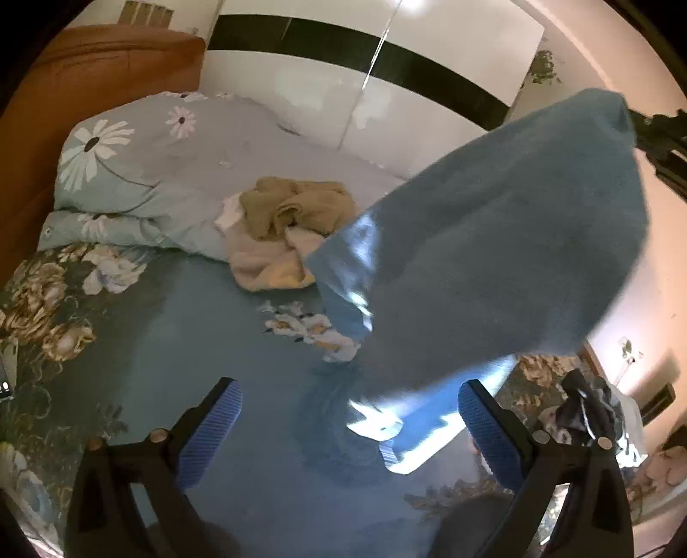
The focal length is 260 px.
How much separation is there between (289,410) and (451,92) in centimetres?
156.8

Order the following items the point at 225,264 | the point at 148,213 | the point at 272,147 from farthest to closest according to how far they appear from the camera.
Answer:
1. the point at 272,147
2. the point at 225,264
3. the point at 148,213

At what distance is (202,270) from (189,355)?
0.19m

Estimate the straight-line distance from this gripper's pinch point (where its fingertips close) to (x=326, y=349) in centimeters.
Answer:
31.3

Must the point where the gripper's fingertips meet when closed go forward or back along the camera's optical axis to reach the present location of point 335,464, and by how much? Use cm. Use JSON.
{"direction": "forward", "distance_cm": 17.8}

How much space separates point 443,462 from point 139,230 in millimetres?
666

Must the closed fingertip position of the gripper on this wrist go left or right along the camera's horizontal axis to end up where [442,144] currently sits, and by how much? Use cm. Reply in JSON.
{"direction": "right", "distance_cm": 52.7}

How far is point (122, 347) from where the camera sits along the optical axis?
11.58 inches

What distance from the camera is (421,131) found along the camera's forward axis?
1149mm

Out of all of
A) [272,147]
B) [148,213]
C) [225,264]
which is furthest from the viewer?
[272,147]

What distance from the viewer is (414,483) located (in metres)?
0.32

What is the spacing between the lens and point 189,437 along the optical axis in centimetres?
6.4

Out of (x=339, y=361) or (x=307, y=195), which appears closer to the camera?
(x=339, y=361)

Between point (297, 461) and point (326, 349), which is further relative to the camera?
point (326, 349)

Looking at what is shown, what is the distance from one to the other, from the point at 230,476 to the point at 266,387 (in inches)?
5.58

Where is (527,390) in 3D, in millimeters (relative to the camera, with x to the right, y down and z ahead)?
(455, 221, 528)

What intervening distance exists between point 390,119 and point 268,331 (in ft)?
4.09

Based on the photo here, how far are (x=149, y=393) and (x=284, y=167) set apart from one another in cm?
73.6

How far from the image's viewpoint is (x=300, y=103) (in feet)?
3.35

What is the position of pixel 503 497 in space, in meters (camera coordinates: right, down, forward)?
(0.286, 0.354, 0.319)

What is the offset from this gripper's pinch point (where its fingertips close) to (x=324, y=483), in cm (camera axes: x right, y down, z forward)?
(-2.8, 19.9, 15.3)

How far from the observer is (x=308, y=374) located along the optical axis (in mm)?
394

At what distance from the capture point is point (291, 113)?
1.05m

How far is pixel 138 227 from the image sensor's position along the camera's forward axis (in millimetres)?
364

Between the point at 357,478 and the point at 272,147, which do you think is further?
the point at 272,147

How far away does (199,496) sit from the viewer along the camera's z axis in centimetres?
21.7

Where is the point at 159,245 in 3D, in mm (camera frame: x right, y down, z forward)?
(-362, -112, 414)
